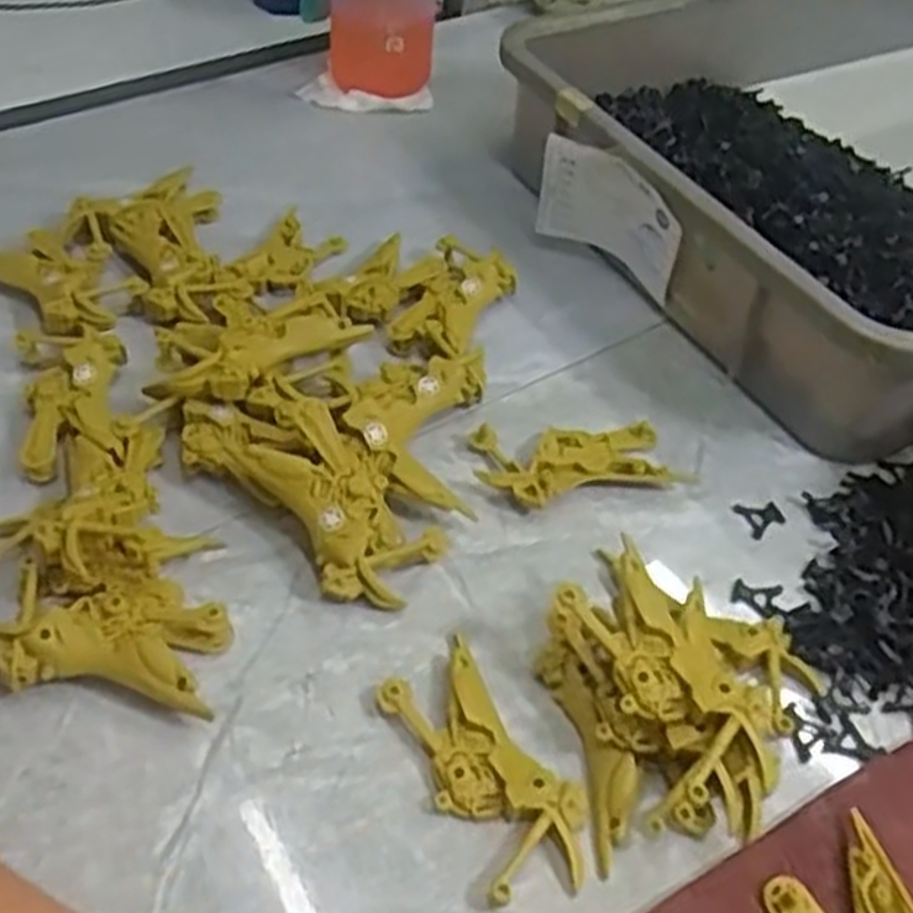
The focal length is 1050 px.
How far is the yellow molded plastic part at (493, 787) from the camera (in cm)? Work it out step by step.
Edge pixels: (450, 646), (583, 880)
Real size: about 10.4 cm
Size in the image = sqrt((583 - 450)^2 + (880 - 646)^2) = 269 px
Distance = focal length * real size / size in the image = 1050 * 10.4 / 269 = 40.6 cm
